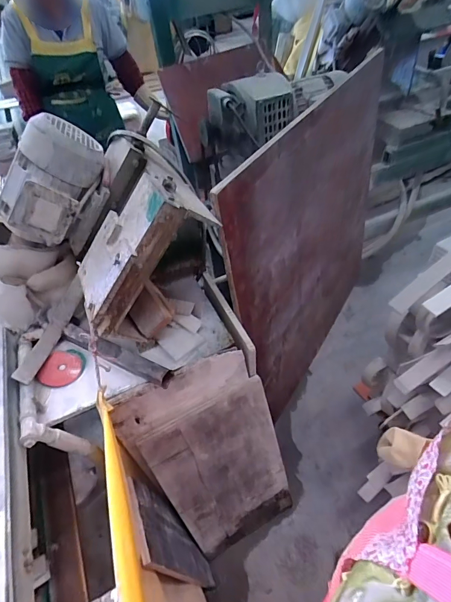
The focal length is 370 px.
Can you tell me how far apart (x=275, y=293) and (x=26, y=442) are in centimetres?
70.4

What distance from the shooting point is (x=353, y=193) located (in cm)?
139.0

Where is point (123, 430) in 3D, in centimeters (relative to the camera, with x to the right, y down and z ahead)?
(-21.1, 26.9, 76.1)

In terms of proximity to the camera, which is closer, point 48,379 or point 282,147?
point 48,379

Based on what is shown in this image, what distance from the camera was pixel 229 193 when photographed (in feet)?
2.332

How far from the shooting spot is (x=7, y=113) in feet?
7.047

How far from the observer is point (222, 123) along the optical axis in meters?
1.055

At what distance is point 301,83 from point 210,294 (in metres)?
0.700

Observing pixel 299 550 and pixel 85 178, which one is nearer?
pixel 85 178

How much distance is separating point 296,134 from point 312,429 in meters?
1.030

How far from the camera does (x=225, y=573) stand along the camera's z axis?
3.346ft

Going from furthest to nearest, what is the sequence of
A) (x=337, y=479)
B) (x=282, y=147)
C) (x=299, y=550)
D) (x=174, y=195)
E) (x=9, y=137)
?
1. (x=9, y=137)
2. (x=337, y=479)
3. (x=299, y=550)
4. (x=282, y=147)
5. (x=174, y=195)

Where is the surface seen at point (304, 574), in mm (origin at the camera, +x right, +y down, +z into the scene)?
(223, 776, 1039)

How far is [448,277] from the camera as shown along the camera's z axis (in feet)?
2.578

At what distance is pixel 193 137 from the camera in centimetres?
129.4

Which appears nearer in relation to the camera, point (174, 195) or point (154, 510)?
point (174, 195)

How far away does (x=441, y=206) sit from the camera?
6.754ft

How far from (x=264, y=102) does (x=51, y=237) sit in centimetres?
68.4

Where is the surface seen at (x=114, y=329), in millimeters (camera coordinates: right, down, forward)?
(-222, 57, 731)

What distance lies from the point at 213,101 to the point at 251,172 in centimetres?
47.3

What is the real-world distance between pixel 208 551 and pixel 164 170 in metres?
1.024

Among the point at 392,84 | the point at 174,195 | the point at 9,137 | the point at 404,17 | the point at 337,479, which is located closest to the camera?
the point at 174,195

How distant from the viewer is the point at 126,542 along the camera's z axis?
52.1cm
